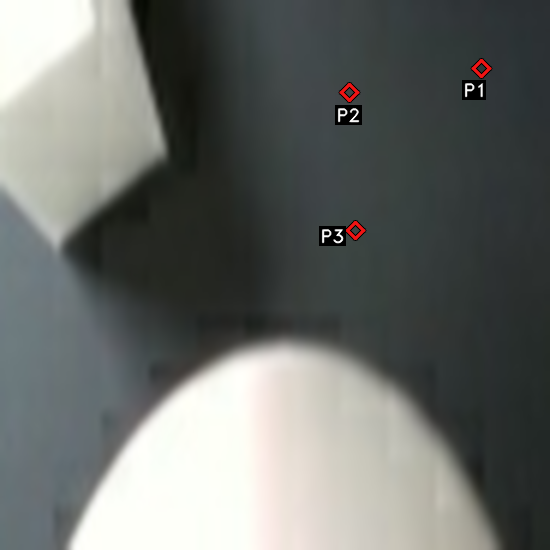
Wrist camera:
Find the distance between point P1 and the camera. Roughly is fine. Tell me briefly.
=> Relative to the camera, point P1 sits at a depth of 0.15 m.
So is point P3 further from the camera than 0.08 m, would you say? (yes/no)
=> Yes
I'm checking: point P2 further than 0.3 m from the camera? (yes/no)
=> No
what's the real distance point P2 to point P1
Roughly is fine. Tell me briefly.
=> The segment joining point P2 and point P1 has a length of 0.02 m.
